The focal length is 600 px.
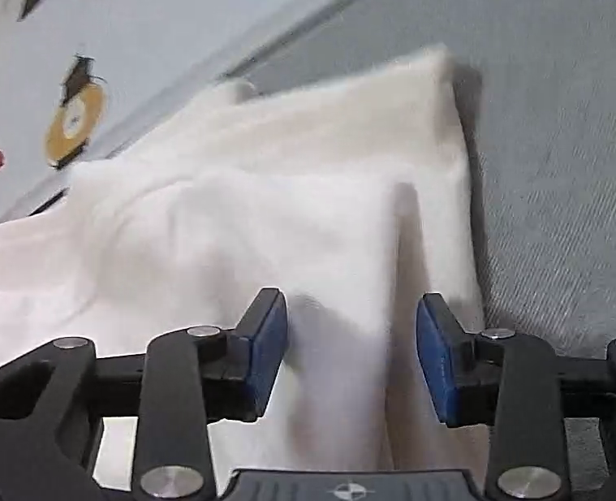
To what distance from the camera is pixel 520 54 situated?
0.19 meters

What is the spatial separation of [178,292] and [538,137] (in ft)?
0.40

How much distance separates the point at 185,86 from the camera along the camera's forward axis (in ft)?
0.95

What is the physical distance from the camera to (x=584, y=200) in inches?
6.58

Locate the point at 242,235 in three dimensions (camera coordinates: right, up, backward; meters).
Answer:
(-0.019, 0.004, -0.178)

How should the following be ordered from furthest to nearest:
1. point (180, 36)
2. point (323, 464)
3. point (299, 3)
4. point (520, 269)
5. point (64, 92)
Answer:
point (64, 92)
point (180, 36)
point (299, 3)
point (520, 269)
point (323, 464)

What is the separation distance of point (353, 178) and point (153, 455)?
0.12 m

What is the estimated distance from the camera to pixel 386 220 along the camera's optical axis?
0.542 ft

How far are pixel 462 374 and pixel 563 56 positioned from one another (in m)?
0.13

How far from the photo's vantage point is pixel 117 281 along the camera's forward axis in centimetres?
20.3

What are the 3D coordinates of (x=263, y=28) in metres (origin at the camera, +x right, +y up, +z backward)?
(-0.021, 0.101, -0.265)

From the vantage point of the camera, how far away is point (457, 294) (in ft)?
0.55

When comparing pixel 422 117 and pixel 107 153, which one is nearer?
pixel 422 117

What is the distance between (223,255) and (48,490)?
0.12 m

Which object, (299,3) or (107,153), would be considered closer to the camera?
(299,3)

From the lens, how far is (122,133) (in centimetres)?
31.3

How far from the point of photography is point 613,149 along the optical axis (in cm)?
16.4

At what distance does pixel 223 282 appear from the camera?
17.6 centimetres

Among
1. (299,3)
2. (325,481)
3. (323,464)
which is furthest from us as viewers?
(299,3)

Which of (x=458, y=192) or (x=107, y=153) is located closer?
(x=458, y=192)

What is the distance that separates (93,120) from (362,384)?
0.829 ft

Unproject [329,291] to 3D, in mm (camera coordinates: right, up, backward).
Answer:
(6, -11, -163)

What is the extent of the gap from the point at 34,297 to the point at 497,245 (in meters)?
0.18
